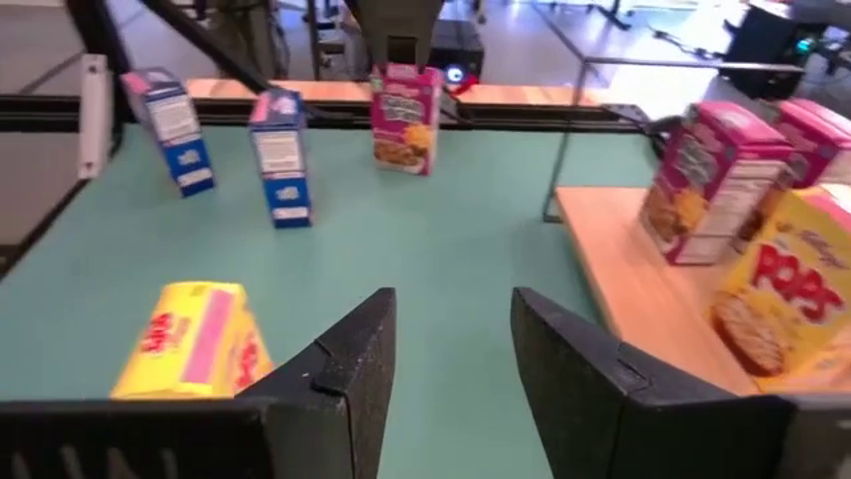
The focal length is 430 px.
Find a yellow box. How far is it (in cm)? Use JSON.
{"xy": [200, 357], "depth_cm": 20.3}
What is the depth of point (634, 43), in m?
3.398
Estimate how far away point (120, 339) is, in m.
0.350
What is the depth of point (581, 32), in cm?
366.3
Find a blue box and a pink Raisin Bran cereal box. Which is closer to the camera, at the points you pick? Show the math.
Blue box: pixel (157, 97), depth ≈ 42.4 cm
Pink Raisin Bran cereal box: pixel (728, 152), depth ≈ 31.4 cm
Depths: 31.4 < 42.4
Answer: pink Raisin Bran cereal box
